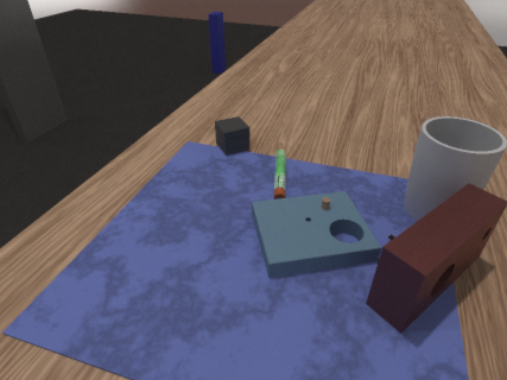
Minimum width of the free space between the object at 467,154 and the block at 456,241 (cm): 0.5
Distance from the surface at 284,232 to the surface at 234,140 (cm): 15.0
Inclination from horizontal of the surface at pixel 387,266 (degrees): 90
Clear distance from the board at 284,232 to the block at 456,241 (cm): 1.9
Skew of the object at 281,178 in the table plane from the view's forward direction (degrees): 5
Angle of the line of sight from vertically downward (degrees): 53
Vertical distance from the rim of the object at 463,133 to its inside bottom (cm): 7.1
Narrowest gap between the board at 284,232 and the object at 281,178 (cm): 1.1
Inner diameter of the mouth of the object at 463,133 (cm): 5.5
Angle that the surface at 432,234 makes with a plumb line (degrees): 90
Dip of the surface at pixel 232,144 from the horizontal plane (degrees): 90
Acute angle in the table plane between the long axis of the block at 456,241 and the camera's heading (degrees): 53
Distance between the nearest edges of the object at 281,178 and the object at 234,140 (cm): 3.2
